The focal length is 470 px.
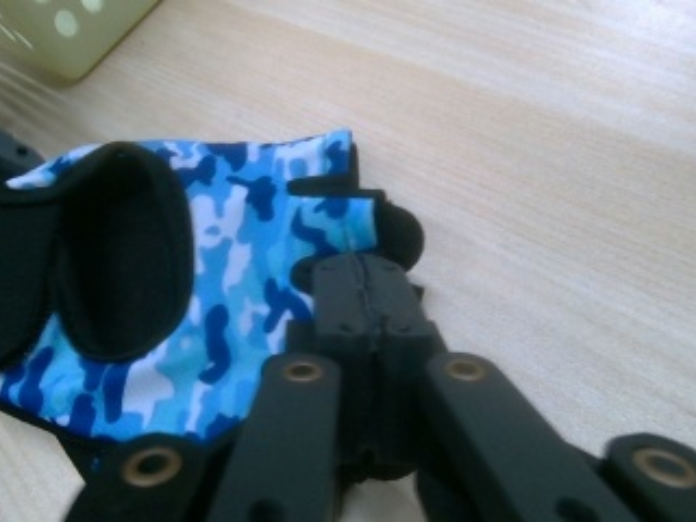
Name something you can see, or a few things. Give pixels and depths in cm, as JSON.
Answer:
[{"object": "glove", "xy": [209, 270], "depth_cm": 10.2}, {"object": "basket", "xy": [57, 33], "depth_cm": 18.3}]

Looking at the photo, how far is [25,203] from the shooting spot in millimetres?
120

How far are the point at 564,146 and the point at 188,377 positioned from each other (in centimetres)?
12.4

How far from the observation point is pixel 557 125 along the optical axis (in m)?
0.150

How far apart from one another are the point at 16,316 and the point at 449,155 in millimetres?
130

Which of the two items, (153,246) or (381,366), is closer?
(381,366)

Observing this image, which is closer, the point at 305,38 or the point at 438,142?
the point at 438,142

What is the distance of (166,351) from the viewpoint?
0.109m

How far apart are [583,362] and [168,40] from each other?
0.201 m

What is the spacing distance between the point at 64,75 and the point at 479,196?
0.607ft

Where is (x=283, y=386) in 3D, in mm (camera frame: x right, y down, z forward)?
(-9, 17, 65)

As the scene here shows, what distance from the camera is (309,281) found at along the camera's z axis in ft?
0.312

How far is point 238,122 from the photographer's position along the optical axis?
0.174m

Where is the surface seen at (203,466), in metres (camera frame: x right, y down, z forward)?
(-0.017, 0.024, 0.053)

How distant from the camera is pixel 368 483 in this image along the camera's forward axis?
0.100 metres

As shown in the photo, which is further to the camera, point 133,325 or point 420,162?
point 420,162

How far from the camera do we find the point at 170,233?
115 mm

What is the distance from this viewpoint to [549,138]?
0.148 meters
